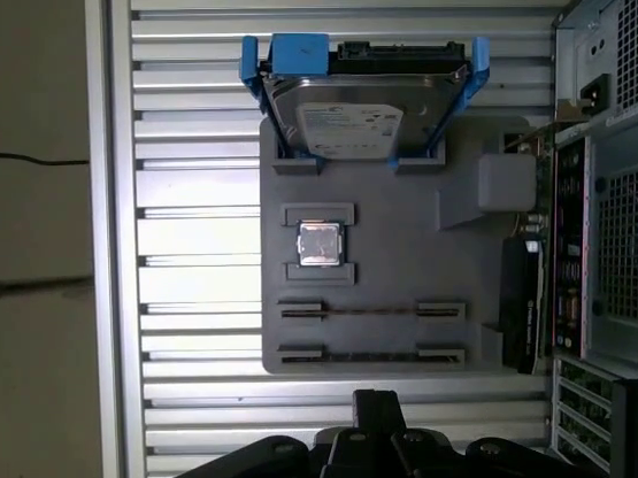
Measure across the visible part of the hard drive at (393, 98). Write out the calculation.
True span ≈ 11.2 cm
Endpoints: (255, 95), (470, 100)
Span in the image = √((470 − 255)² + (100 − 95)²) = 215 px
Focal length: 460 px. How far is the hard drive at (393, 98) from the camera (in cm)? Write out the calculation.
Depth = focal length × true span / span in the image = 460 × 11.2 / 215 = 24.0 cm
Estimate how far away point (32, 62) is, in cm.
115.7
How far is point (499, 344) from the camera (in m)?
0.34
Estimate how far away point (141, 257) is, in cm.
37.3
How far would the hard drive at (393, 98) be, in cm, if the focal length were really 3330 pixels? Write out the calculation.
Depth = focal length × true span / span in the image = 3330 × 11.2 / 215 = 173.5 cm
